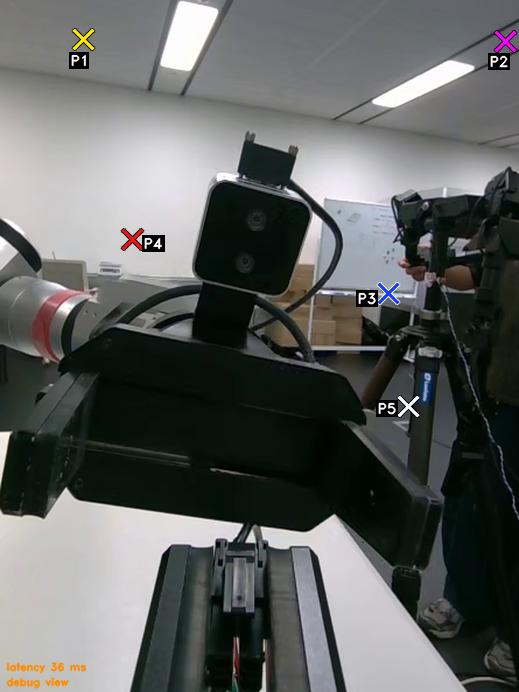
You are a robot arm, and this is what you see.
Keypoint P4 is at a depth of 14.8 feet.
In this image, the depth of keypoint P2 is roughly 11.0 feet.
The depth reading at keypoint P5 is 12.3 feet.
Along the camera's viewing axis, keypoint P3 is 15.6 feet out.
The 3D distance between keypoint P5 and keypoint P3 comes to 4.7 feet.
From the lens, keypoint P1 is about 11.6 feet away.
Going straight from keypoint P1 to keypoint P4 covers 5.6 feet.
